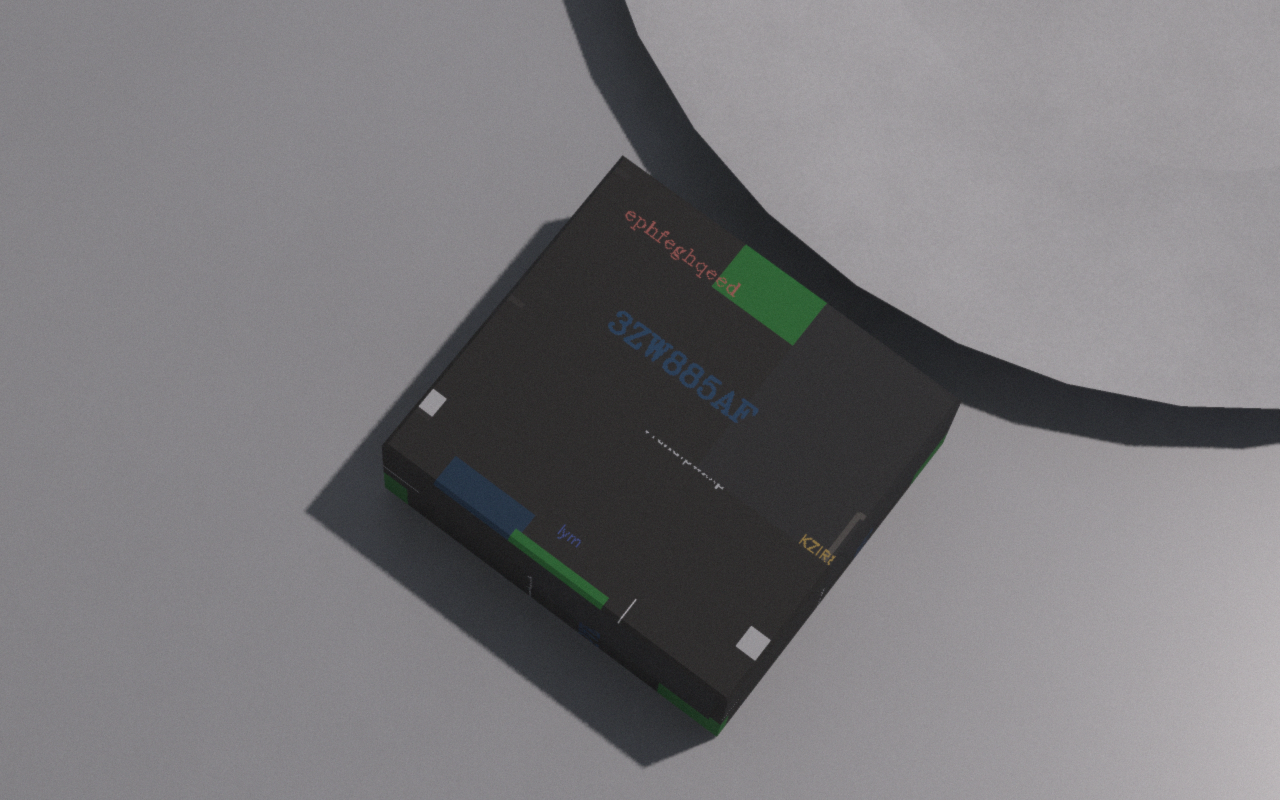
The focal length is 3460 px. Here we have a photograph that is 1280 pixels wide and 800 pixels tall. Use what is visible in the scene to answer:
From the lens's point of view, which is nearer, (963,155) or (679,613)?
(679,613)

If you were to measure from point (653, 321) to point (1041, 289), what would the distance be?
0.076 m

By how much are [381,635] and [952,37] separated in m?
0.161

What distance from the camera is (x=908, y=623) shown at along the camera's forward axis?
63.8cm

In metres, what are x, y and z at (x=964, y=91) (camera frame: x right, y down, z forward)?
(0.062, -0.059, 0.666)

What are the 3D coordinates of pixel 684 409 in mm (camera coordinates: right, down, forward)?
(8, 2, 620)

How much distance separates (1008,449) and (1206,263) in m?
0.051

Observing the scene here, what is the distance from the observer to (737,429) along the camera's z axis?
61.9cm

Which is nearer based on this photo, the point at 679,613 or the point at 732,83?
the point at 679,613

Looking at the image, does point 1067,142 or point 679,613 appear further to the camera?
point 1067,142

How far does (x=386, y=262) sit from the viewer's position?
655 millimetres

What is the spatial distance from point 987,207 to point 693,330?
67 millimetres

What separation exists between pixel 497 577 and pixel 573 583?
0.032 m

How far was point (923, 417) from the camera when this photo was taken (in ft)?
2.038

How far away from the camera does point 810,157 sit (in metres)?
0.650

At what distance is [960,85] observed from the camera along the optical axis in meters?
0.666

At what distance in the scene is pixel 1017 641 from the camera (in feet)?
2.093

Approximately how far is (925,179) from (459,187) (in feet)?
0.291

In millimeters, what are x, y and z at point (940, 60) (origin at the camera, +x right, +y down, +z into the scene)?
(58, -66, 668)

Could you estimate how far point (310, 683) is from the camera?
62.9 cm

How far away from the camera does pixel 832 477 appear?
61.7 cm
